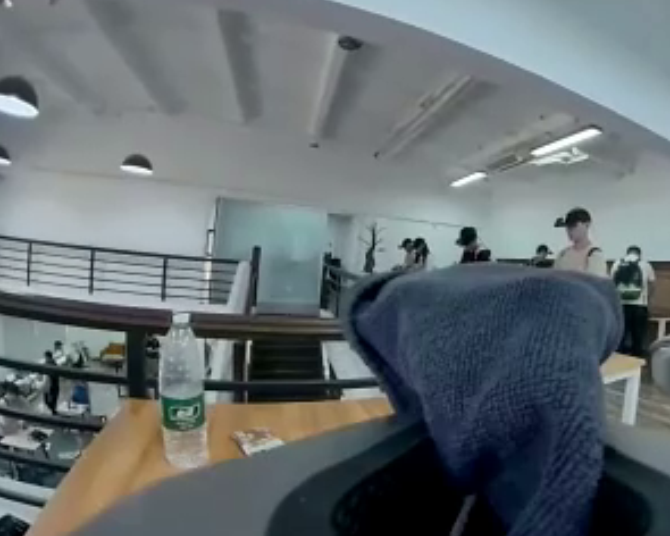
Question: Point x=262, y=160: less than 3.8 metres from camera? Answer yes or no.
Answer: No.

Question: the depth at point x=169, y=378 (m)?
Answer: 0.71 metres.

Question: I want the one farther from the camera, point x=539, y=21 or point x=321, y=348.
Answer: Point x=321, y=348.

Question: Could you tell me how far apart point x=260, y=62 and point x=321, y=348 really are (m)?
Answer: 4.31 metres.

Question: Can you estimate how far point x=539, y=21 is from point x=605, y=17 (m)?
Answer: 0.66 metres.

